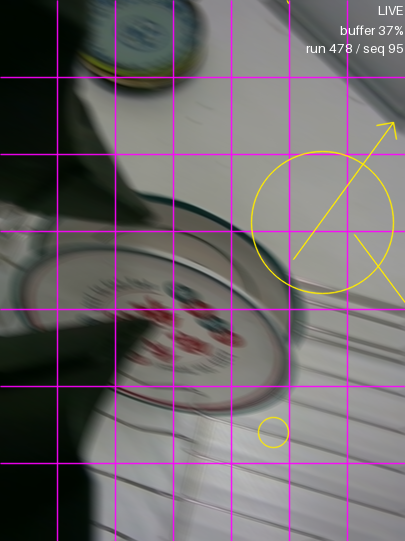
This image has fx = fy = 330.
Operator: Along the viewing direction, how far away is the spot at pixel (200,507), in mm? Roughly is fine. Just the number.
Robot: 264
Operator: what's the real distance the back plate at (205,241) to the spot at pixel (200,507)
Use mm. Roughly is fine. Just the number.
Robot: 226
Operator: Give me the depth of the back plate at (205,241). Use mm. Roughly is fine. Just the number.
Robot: 166
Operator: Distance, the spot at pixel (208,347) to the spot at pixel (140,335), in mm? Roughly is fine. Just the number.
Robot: 97
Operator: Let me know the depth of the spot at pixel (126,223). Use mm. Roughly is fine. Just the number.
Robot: 139
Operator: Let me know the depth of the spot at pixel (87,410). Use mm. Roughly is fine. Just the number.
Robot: 73
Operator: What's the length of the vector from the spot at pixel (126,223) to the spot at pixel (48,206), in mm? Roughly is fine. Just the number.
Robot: 38
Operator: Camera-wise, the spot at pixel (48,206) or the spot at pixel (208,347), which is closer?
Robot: spot at pixel (48,206)
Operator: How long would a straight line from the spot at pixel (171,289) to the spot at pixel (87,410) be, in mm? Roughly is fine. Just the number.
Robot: 109
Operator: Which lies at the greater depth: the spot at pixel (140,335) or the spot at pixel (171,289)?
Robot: spot at pixel (171,289)
